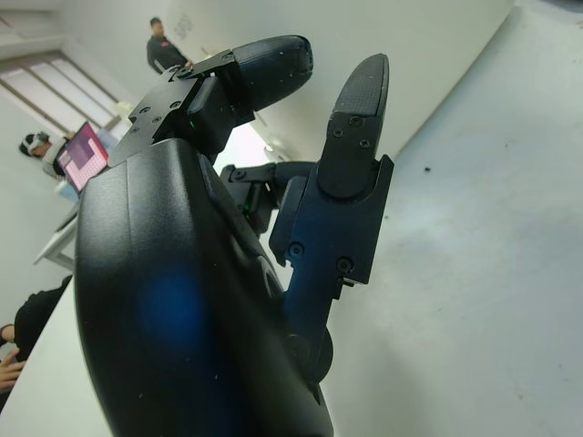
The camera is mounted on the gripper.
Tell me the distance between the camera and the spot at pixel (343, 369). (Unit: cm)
About 10.0 cm
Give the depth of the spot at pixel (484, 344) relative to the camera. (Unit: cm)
About 7.7 cm
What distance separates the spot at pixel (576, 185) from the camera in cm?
About 8.2 cm
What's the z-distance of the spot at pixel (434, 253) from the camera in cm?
About 10.1 cm
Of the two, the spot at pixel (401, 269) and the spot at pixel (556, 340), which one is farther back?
The spot at pixel (401, 269)
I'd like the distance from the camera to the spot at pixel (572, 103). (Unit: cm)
About 9.6 cm
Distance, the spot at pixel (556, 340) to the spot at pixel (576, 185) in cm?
About 4.9 cm
